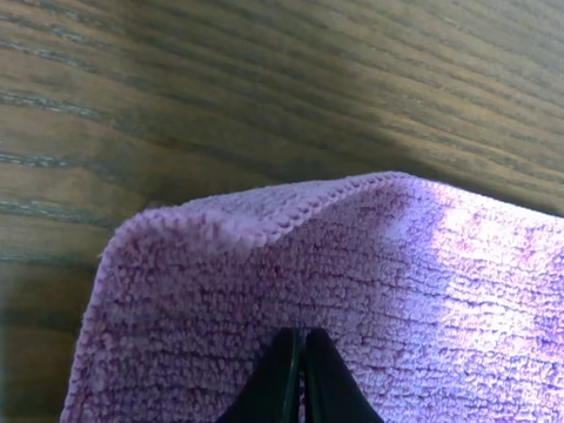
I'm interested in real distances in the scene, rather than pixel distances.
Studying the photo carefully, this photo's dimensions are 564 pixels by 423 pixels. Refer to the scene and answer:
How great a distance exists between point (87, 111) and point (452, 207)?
0.100m

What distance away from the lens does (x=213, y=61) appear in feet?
0.310

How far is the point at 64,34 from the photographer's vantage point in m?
0.083

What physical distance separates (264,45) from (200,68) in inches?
0.74

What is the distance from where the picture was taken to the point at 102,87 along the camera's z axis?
8.5cm

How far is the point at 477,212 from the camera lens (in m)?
0.116

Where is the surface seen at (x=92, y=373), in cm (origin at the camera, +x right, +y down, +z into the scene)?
(-3.9, 3.3, 8.0)

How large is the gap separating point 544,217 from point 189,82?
0.404 feet

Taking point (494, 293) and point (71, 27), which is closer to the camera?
point (71, 27)

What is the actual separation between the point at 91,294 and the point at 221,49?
6.4cm

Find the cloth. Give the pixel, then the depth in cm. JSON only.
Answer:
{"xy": [414, 282], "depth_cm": 10.7}

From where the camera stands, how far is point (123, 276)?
0.267 ft

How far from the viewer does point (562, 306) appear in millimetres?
131

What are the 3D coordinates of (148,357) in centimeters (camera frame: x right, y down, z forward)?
(-2.9, 3.2, 8.4)

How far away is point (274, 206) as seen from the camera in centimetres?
9.1

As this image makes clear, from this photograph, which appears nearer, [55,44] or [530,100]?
[55,44]

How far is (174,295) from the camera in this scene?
85 mm
